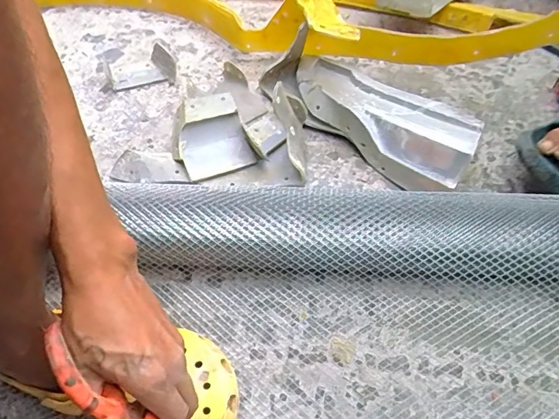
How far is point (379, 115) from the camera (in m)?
0.643
